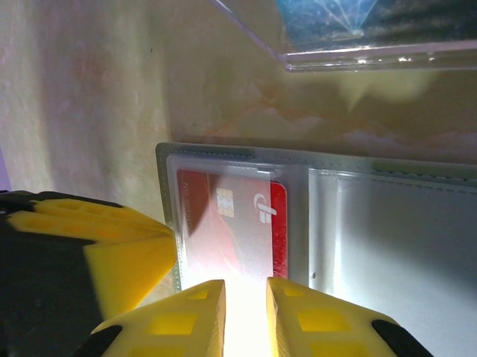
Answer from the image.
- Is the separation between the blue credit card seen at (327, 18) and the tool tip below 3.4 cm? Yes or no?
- No.
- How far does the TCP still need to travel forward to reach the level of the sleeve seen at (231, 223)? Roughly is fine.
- 3 cm.
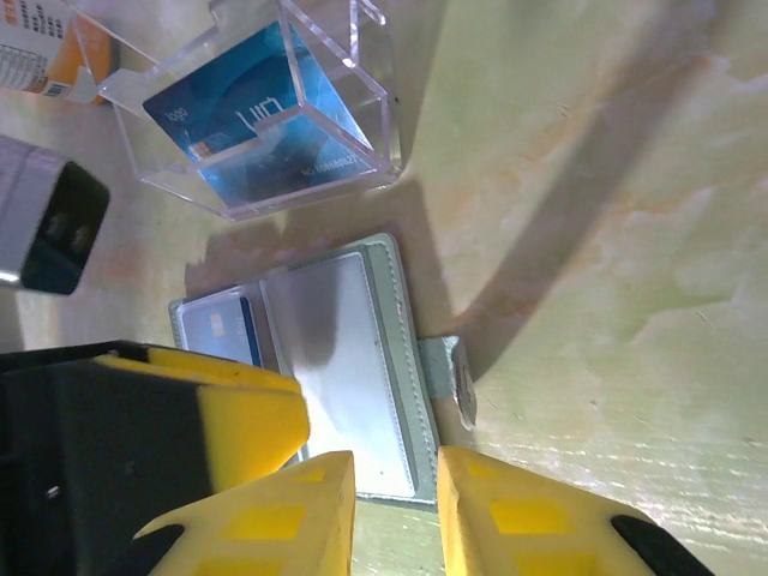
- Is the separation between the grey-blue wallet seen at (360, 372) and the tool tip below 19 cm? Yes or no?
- Yes.
